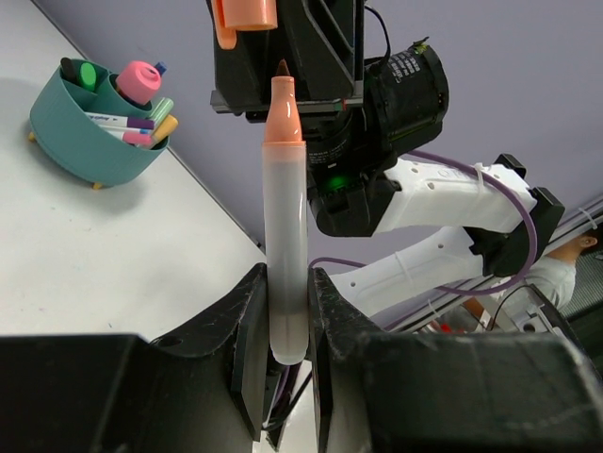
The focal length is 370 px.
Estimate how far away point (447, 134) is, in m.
0.678
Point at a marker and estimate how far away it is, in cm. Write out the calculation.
Pixel: (284, 148)
Endpoints: (264, 213), (306, 212)
Size in pixels = √((306 - 264)² + (213 - 212)²) = 42 px
True size ≈ 1.4 cm
Depth = focal length × true size / size in pixels = 370 × 1.4 / 42 = 12.3 cm
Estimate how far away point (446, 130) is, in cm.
67.5
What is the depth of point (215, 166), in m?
0.761
